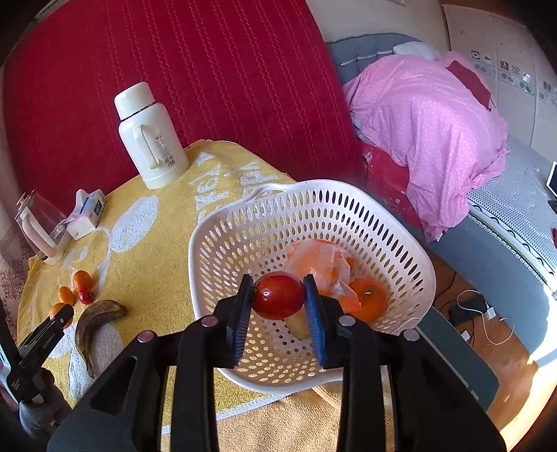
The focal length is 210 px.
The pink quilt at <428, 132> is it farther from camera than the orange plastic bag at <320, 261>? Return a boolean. true
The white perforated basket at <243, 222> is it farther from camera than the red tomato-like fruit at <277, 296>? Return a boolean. true
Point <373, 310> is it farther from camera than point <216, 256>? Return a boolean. false
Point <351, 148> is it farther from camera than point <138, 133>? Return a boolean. true
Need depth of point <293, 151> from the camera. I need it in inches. Looks like 36.7 inches.
